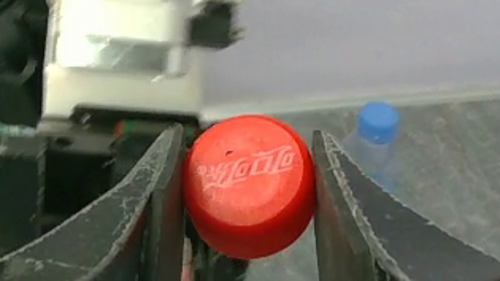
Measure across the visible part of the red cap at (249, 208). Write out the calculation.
Actual size ≈ 3.1 cm
Opposite edges: (249, 115), (249, 259)
Size in pixels = 259 - 115 = 144 px
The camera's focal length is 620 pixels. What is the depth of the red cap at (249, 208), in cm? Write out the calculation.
Distance = focal length × actual size / size in pixels = 620 × 3.1 / 144 = 13.3 cm
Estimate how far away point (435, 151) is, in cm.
77.6
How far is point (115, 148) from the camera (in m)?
0.23
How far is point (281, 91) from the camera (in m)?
0.89
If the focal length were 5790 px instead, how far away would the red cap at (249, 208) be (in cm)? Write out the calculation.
Distance = focal length × actual size / size in pixels = 5790 × 3.1 / 144 = 124.6 cm
